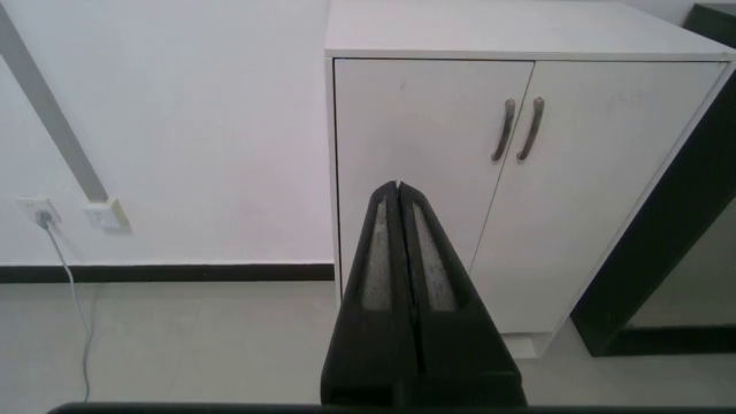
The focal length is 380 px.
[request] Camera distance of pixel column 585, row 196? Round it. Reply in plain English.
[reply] From where the picture was taken, pixel column 585, row 196 is about 54 cm away.
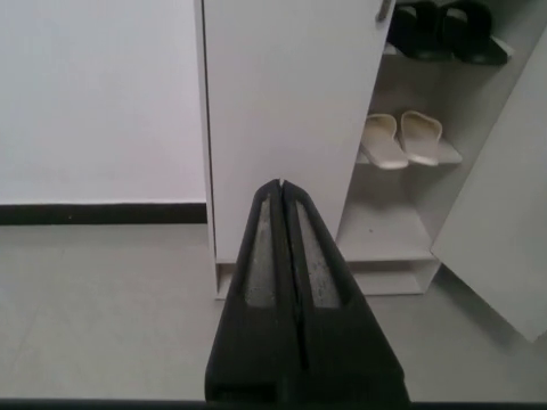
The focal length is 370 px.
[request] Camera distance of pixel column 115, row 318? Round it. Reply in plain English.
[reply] From where the picture was taken, pixel column 115, row 318 is about 73 cm away.
